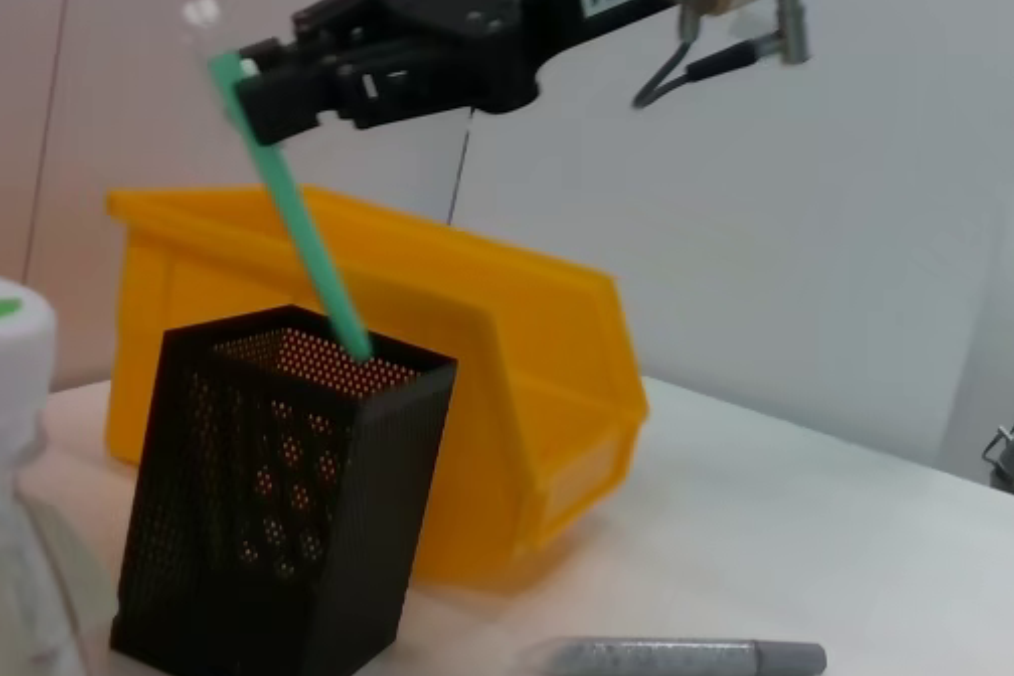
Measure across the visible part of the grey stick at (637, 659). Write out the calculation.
True size: about 12.1 cm
Edges: (532, 659), (825, 659)
Size in pixels = 825 - 532 = 293 px
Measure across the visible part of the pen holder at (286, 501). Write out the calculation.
True size: about 9.7 cm
Edges: (136, 480), (417, 544)
Size in pixels = sqrt((417 - 136)^2 + (544 - 480)^2) = 288 px
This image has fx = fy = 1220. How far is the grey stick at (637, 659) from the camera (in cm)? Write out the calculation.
Distance from the camera = focal length * true size / size in pixels = 1220 * 12.1 / 293 = 50.4 cm
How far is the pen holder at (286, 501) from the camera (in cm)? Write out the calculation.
Distance from the camera = focal length * true size / size in pixels = 1220 * 9.7 / 288 = 41.1 cm
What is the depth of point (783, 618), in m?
0.549
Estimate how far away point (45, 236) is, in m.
0.588
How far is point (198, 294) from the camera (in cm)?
51.5
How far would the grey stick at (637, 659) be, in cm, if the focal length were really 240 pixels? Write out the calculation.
Distance from the camera = focal length * true size / size in pixels = 240 * 12.1 / 293 = 9.9 cm
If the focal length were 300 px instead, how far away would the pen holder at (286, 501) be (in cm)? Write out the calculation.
Distance from the camera = focal length * true size / size in pixels = 300 * 9.7 / 288 = 10.1 cm
